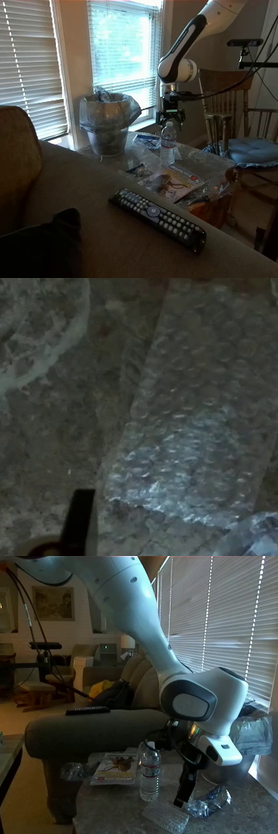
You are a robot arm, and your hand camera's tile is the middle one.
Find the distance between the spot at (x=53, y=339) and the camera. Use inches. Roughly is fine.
10 inches

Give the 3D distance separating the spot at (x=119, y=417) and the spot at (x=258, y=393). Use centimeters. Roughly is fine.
8 centimeters

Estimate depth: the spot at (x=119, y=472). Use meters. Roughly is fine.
0.26 meters

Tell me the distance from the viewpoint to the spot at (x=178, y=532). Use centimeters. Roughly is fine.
27 centimeters

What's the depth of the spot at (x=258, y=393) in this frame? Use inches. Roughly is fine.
10 inches

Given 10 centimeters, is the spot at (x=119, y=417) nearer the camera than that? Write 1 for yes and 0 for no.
0

